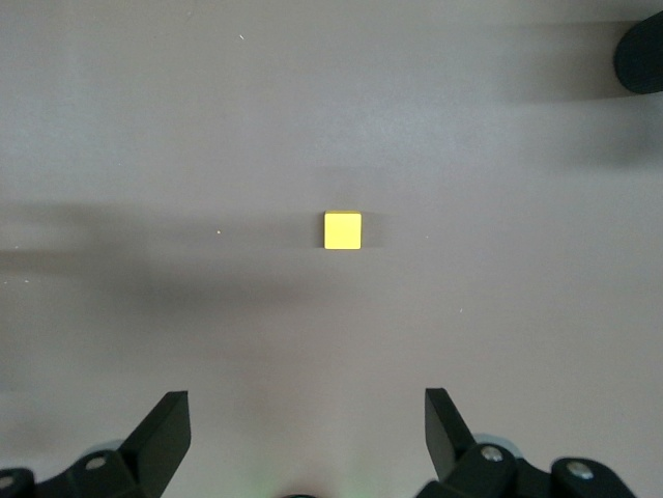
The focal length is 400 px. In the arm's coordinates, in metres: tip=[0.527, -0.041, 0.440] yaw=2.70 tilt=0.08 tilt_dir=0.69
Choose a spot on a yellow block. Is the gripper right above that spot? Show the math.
Yellow block: at (343, 229)
Spot straight below the gripper: (332, 240)
Gap right in the picture ≈ 0.015 m
Gap up in the picture ≈ 0.016 m
Picture right, in the arm's axes = (cos(yaw), sin(yaw)) = (cos(2.70), sin(2.70)) = (-0.904, 0.427)
Picture up, in the arm's axes = (-sin(yaw), cos(yaw)) = (-0.427, -0.904)
Move = gap right · picture right + gap up · picture up = 0.015 · (-0.904, 0.427) + 0.016 · (-0.427, -0.904) = (-0.020, -0.008) m
Goal = tip + move = (0.527, -0.041) + (-0.020, -0.008) = (0.507, -0.049) m
Length of the move = √((-0.020)² + (-0.008)²) = 0.022 m
Lined up (within 0.02 m)? 0.022 ≥ 0.02, so no
